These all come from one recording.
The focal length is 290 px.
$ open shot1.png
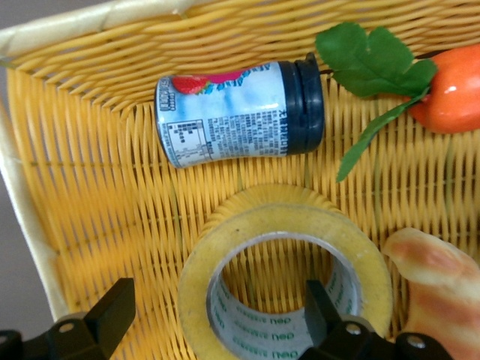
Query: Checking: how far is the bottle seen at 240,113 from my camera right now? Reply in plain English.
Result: Around 133 millimetres.
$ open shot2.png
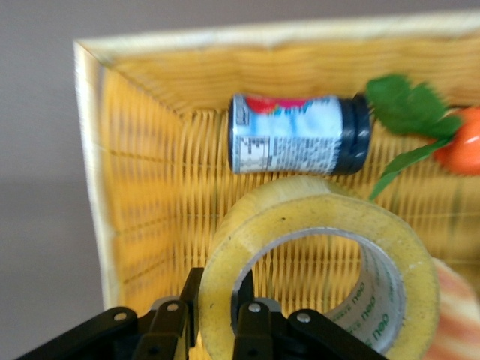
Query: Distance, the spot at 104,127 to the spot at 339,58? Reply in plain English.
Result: I get 132 millimetres.
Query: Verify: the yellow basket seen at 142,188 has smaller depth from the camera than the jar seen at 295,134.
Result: Nope.
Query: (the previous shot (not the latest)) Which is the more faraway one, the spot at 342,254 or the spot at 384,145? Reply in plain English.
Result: The spot at 384,145, I'd say.
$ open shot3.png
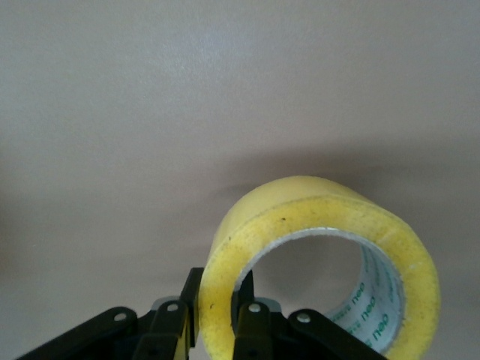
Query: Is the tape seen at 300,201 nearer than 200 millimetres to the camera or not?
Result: Yep.
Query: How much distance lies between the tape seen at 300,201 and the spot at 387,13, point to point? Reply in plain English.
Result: Around 150 millimetres.
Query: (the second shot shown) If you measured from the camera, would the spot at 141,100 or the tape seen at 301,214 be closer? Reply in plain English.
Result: The tape seen at 301,214 is the nearer one.
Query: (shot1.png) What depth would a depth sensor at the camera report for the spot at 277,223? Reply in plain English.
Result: Estimated at 141 millimetres.
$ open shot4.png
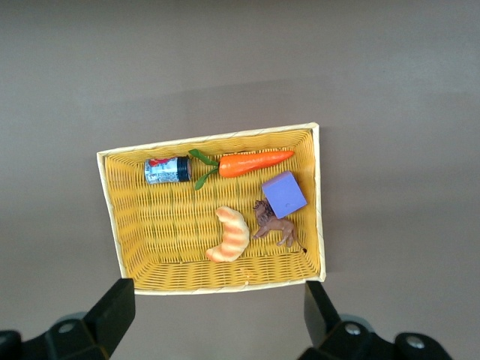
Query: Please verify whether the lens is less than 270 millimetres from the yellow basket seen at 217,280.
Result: Nope.
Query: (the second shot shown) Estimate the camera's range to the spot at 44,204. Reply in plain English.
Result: Approximately 232 millimetres.
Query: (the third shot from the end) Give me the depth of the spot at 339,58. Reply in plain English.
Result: Maybe 150 millimetres.
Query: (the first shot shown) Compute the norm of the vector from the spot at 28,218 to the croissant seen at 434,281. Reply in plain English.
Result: Best guess: 221 millimetres.
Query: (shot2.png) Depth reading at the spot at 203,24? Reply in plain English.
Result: Estimated at 206 millimetres.
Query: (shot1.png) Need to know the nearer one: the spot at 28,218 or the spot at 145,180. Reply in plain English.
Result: The spot at 28,218.
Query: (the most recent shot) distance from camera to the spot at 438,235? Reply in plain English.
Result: Around 581 millimetres.
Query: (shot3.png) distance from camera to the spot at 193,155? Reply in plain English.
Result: 217 millimetres or so.
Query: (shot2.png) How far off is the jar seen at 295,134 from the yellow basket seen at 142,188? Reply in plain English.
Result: Approximately 103 millimetres.
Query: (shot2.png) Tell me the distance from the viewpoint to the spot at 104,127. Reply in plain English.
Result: I'd say 159 millimetres.
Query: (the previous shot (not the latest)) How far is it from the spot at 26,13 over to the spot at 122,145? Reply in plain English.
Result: Estimated: 113 millimetres.
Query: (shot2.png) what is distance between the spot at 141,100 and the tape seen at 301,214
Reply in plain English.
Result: I'd say 118 millimetres.
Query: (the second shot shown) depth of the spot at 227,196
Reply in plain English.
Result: Maybe 218 millimetres.
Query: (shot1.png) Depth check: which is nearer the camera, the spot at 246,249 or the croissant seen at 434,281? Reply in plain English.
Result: The croissant seen at 434,281 is the nearer one.
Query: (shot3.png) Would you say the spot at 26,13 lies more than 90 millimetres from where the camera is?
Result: Yep.
